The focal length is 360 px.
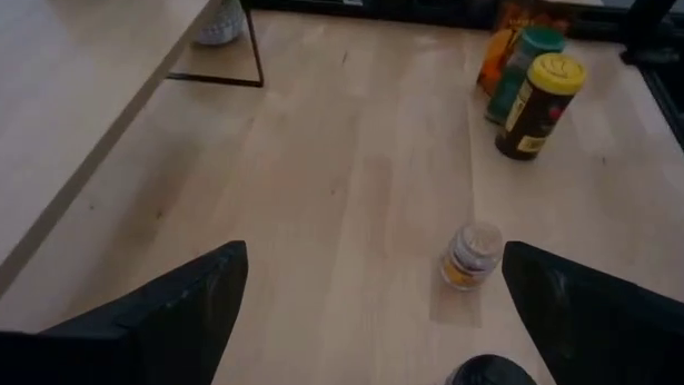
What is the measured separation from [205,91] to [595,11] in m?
0.63

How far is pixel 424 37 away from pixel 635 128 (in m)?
0.32

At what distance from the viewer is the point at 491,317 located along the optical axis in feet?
1.00

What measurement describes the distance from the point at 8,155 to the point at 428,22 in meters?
0.57

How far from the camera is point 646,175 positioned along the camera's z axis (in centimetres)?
40.0

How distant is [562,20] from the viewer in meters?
0.38

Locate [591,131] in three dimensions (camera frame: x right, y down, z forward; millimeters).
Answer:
(310, -75, 442)

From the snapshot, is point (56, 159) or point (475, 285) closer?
point (56, 159)

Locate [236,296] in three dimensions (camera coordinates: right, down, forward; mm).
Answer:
(-29, 28, 98)

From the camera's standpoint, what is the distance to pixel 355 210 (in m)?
0.37

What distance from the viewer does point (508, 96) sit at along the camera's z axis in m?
0.41

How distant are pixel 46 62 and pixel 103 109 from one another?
0.269 feet

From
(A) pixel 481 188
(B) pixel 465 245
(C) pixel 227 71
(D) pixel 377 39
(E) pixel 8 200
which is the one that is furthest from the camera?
(D) pixel 377 39

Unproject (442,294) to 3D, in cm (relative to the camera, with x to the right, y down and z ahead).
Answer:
(8.9, 9.1, 31.8)

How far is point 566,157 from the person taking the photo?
41.6 cm

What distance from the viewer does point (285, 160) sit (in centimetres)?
41.3

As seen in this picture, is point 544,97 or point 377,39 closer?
point 544,97

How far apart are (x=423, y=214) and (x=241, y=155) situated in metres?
0.21

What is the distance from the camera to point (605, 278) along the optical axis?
7.9 centimetres

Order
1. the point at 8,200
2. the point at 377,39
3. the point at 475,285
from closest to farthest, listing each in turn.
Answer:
the point at 8,200 → the point at 475,285 → the point at 377,39

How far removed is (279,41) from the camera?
56.1cm

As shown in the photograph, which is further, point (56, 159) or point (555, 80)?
point (555, 80)

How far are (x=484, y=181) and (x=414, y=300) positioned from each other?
16.2 centimetres
